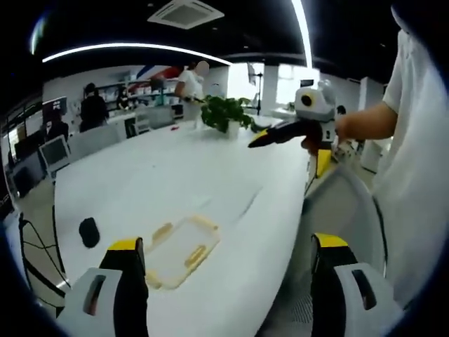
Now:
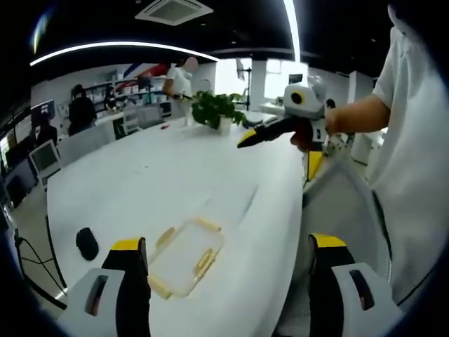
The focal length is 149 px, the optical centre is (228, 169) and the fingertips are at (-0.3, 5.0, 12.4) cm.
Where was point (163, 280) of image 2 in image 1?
[155, 271]
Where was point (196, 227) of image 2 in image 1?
[193, 224]
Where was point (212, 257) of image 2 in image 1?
[205, 253]
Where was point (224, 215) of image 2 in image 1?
[223, 215]
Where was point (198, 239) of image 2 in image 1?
[193, 236]
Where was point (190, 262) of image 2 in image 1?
[183, 256]
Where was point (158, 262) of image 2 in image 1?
[152, 255]
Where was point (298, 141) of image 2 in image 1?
[309, 144]
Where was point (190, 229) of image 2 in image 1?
[186, 227]
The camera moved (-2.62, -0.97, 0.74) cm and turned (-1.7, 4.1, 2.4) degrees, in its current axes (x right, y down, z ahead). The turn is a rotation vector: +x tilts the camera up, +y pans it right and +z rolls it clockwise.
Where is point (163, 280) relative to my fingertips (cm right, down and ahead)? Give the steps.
Match in image 1: (155, 271)
Lens distortion: large, but it mostly cancels out here
Without the rotation = (155, 271) rotated by (1.7, -4.1, -2.4) degrees = (147, 271)
Disparity in x = 147 - 163 = -16 px
Pixels from centre = 147 - 228 = -81 px
Depth = (focal length * move right - pixels from centre * move ahead) / disparity = (149 * (-2.62) - (-81) * 0.74) / (-16) = (-390.38 - (-59.94)) / (-16) = -330.44 / (-16) = 20.7 cm
Right of the camera ~ -12.5 cm
Down from the camera ~ 21.3 cm
Offset = (right, down, depth) - fingertips = (-12.5, 21.3, 20.7) - (-0.3, 5.0, 12.4) = (-12.2, 16.3, 8.3) cm
Between the fingers? no
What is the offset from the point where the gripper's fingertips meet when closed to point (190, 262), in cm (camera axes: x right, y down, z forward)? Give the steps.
Match in image 1: (183, 256)
Lens distortion: large, but it mostly cancels out here
Without the rotation = (183, 256) rotated by (1.7, -4.1, -2.4) degrees = (176, 254)
Disparity in x = 176 - 190 = -14 px
Pixels from centre = 176 - 228 = -52 px
Depth = (focal length * move right - pixels from centre * move ahead) / disparity = (149 * (-2.62) - (-52) * 0.74) / (-14) = (-390.38 - (-38.48)) / (-14) = -351.9 / (-14) = 25.1 cm
Right of the camera ~ -7.6 cm
Down from the camera ~ 18.6 cm
Offset = (right, down, depth) - fingertips = (-7.6, 18.6, 25.1) - (-0.3, 5.0, 12.4) = (-7.3, 13.6, 12.7) cm
Between the fingers? no
